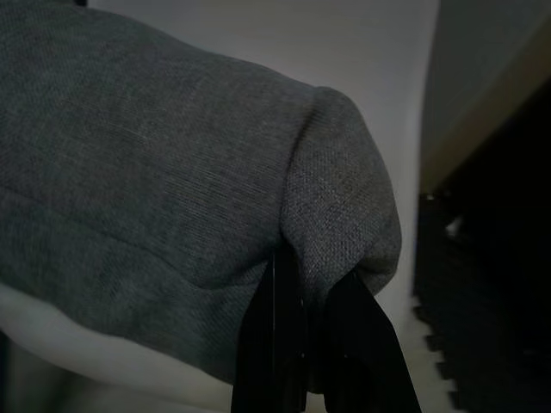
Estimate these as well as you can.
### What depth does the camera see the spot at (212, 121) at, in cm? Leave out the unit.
10.2

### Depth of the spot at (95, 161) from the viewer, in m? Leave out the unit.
0.104

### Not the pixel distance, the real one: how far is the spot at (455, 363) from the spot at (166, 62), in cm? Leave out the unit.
91.2

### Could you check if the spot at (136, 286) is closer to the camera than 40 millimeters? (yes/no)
No.

